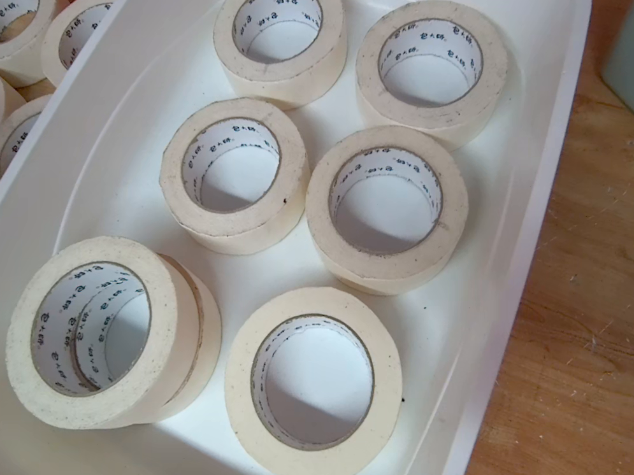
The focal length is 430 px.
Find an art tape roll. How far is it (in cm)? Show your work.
Position in the image: (283, 71)
Edge pixels: (223, 66), (342, 9)
Size in pixels = sqrt((342 - 223)^2 + (66 - 9)^2) = 132 px
Actual size: about 11.1 cm
Depth = focal length * actual size / size in pixels = 430 * 11.1 / 132 = 36.2 cm
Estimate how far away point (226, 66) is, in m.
0.365
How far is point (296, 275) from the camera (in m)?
0.339
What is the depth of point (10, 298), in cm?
31.1
